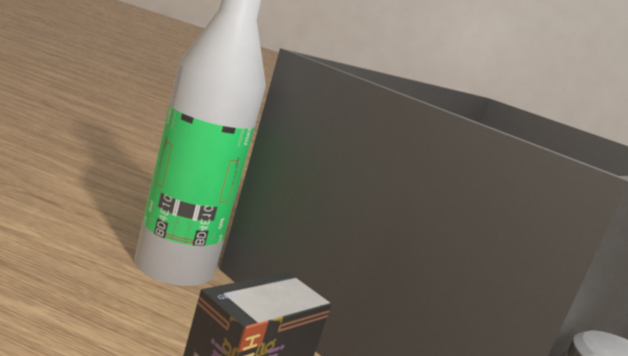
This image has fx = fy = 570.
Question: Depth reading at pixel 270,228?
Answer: 505 millimeters

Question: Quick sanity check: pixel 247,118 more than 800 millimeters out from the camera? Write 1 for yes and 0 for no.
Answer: 0

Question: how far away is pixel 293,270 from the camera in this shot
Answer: 485 millimeters

